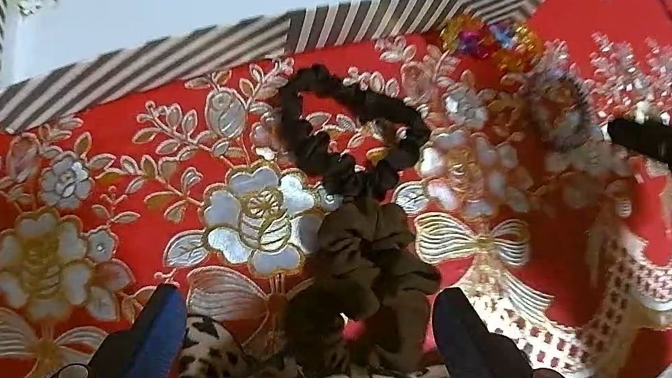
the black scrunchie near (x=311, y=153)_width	6.5 centimeters
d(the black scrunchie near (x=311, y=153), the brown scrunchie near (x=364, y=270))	5.7 centimeters
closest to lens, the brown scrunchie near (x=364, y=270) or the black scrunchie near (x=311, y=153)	the brown scrunchie
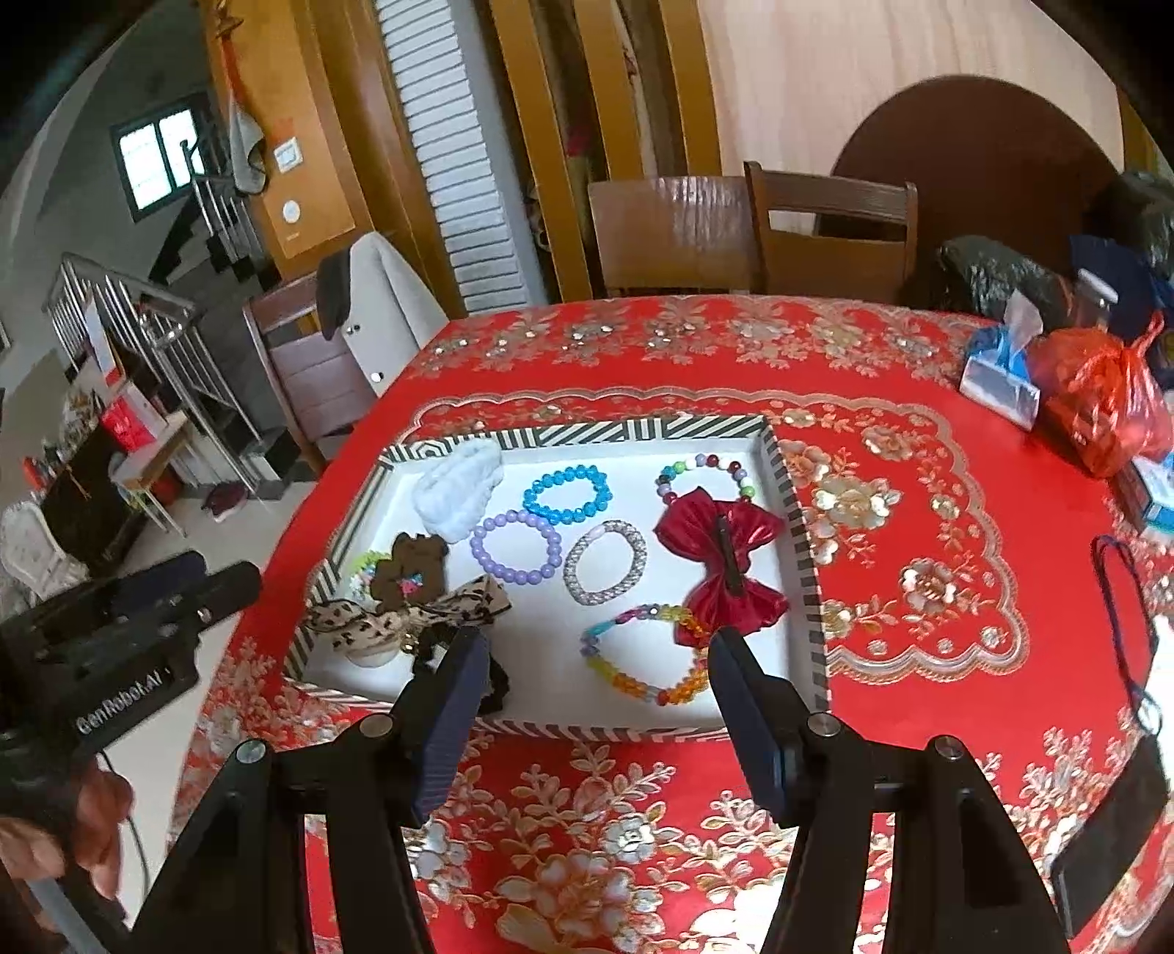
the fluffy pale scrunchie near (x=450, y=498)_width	5.1 centimeters
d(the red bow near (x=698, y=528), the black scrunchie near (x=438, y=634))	17.9 centimeters
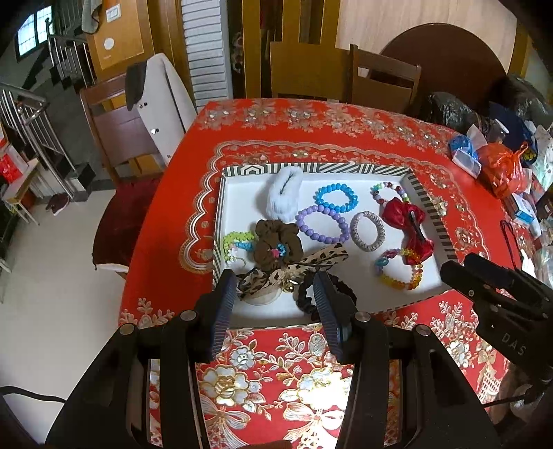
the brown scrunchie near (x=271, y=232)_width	5.3 centimeters
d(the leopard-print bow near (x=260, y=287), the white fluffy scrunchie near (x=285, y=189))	12.4 centimeters
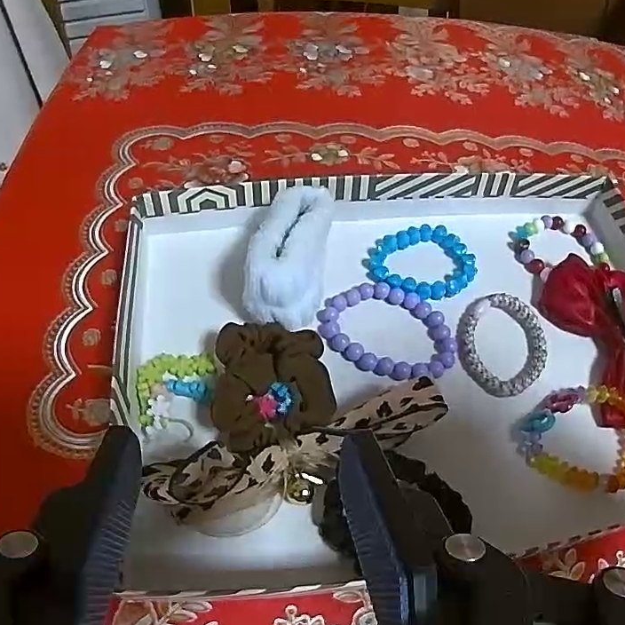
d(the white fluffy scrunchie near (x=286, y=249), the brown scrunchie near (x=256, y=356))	5.6 centimeters
